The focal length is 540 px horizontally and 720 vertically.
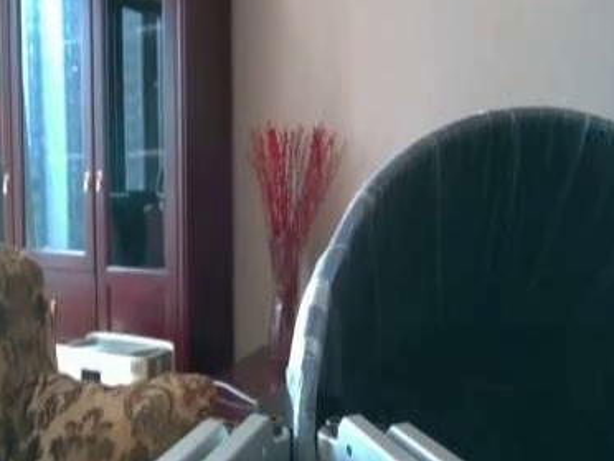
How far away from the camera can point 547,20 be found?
2.075 m

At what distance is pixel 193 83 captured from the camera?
2.209 metres

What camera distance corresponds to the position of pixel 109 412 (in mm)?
997

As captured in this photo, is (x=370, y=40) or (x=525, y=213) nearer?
(x=525, y=213)

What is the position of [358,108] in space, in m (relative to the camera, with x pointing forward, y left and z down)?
(2.333, -0.218, -0.396)

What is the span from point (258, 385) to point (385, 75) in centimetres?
110.4

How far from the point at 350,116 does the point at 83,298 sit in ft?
4.395

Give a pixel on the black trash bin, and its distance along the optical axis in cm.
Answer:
(560,324), 27.7 cm

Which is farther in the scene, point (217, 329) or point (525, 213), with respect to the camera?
point (217, 329)

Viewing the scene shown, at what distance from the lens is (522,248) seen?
268mm

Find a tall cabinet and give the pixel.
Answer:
(89, 108)

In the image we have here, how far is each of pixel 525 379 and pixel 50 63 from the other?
2.603 m

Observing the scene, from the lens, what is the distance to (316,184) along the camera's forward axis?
2292mm

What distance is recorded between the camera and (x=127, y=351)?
6.289 feet

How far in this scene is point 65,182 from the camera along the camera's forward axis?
94.91 inches

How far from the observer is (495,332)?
0.279 m

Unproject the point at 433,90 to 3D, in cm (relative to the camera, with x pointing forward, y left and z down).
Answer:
(222.6, -50.9, -43.0)

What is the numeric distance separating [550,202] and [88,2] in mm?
2412

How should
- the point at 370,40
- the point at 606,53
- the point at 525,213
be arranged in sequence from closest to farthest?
the point at 525,213 < the point at 606,53 < the point at 370,40
